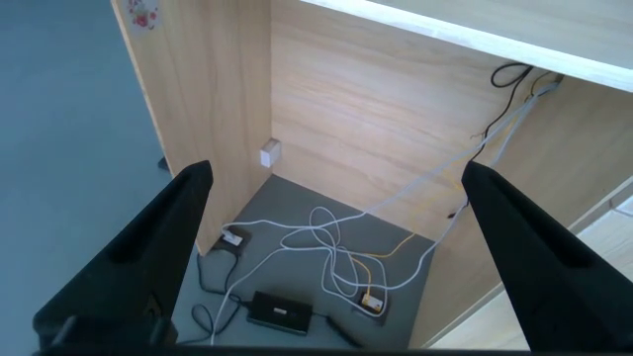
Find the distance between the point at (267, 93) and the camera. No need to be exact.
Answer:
About 1071 millimetres.
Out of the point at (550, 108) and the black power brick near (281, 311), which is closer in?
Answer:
The point at (550, 108).
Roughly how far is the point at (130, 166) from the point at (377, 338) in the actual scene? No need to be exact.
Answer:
About 1179 millimetres.
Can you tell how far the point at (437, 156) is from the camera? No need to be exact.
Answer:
About 1013 millimetres.
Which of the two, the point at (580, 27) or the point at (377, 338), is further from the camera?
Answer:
The point at (377, 338).
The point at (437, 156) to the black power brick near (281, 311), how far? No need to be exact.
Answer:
About 679 millimetres.
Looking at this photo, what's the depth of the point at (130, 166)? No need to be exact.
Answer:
About 1374 millimetres.
